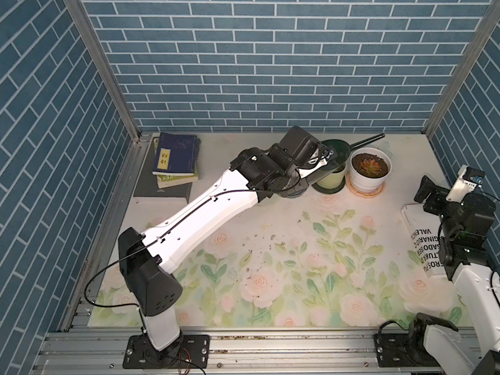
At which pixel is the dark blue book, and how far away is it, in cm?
(170, 144), 108.7 cm
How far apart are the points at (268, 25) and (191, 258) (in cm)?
73.5
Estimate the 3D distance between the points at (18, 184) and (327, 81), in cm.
92.3
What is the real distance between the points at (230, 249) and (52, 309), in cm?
48.1
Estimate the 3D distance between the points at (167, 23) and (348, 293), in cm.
94.1
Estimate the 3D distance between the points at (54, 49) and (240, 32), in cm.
50.7
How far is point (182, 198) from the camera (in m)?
1.008
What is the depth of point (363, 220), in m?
0.995
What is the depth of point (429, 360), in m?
0.692
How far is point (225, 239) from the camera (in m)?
0.943
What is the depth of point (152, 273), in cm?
41.7
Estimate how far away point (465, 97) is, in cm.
105.5
